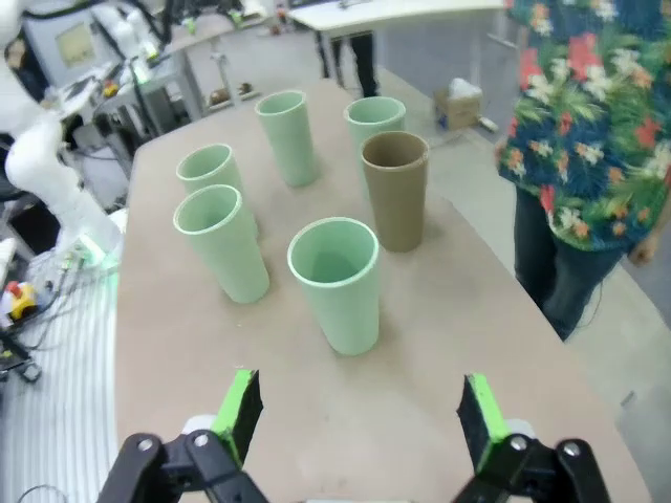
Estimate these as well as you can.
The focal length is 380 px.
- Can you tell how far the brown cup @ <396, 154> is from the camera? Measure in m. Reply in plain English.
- From where the picture was taken, the brown cup @ <396, 154> is about 0.495 m away.
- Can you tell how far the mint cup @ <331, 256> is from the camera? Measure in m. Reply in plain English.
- From where the picture was taken, the mint cup @ <331, 256> is about 0.419 m away.
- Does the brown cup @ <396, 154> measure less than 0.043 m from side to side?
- No.
